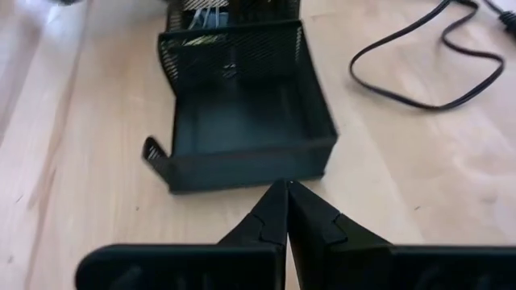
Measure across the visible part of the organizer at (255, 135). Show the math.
Physical size ≈ 11.6 cm
Edge pixels: (228, 27), (243, 185)
Size in the image = sqrt((243 - 228)^2 + (185 - 27)^2) = 159 px
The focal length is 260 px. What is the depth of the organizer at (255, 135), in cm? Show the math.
Depth = focal length * physical size / size in the image = 260 * 11.6 / 159 = 19.0 cm
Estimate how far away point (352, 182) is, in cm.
17.9
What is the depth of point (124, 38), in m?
0.266
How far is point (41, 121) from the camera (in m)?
0.215
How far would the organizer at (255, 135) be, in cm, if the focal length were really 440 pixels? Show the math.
Depth = focal length * physical size / size in the image = 440 * 11.6 / 159 = 32.1 cm
